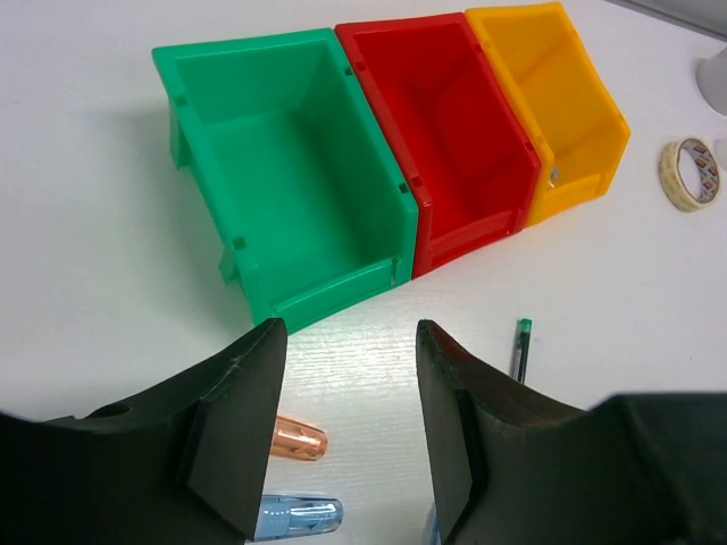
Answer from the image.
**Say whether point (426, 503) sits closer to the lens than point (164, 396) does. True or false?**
False

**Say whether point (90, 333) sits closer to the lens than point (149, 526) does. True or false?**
False

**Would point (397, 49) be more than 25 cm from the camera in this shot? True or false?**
True

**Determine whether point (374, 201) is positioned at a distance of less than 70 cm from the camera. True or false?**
True

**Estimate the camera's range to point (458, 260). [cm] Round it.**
38 cm

